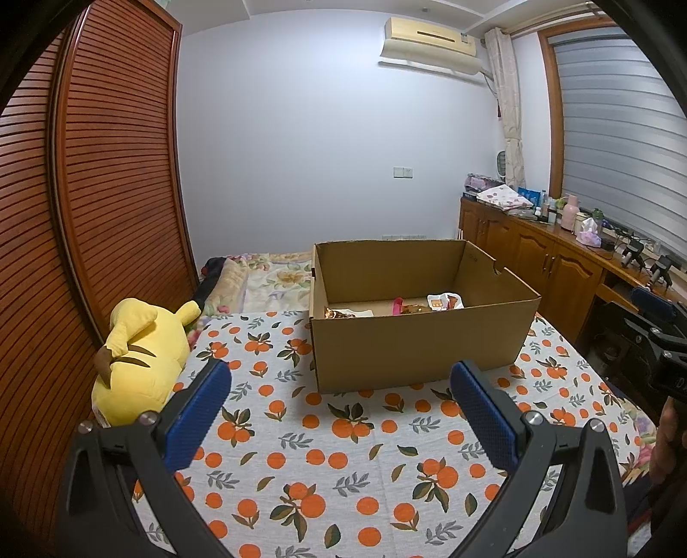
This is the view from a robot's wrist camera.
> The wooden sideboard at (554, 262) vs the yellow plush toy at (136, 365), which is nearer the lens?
The yellow plush toy.
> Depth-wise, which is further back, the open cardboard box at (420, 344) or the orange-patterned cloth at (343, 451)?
The open cardboard box.
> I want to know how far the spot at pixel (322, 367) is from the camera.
Approximately 0.29m.
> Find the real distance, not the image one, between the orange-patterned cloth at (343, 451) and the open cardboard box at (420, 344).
Approximately 0.15m.
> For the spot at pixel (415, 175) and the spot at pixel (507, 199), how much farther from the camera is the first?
Approximately 0.45m.
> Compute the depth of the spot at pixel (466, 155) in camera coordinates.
Approximately 2.00m.
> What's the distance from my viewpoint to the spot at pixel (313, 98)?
Approximately 1.68m.
